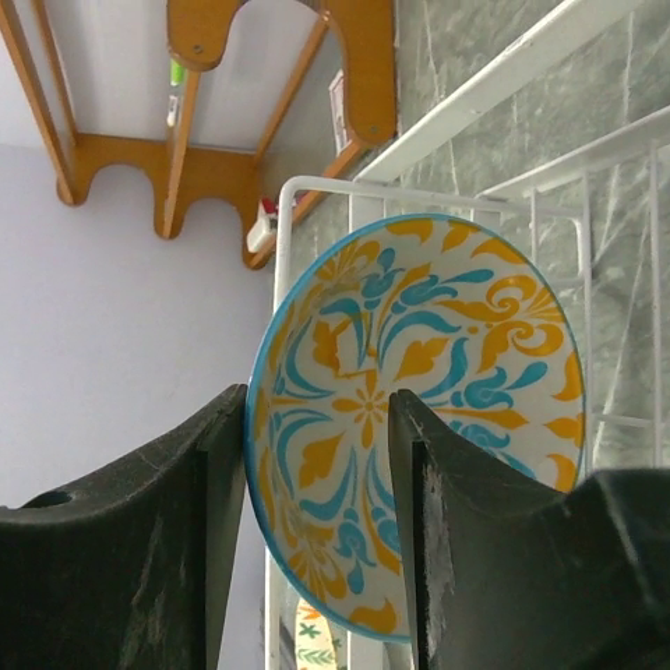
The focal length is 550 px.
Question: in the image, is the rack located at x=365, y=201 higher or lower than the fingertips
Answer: higher

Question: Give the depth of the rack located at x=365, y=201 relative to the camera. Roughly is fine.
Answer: 21 cm

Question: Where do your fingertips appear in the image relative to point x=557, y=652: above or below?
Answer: above

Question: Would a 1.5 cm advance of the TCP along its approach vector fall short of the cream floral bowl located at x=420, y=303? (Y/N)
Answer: Y

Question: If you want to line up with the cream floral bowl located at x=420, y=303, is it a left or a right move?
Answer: right

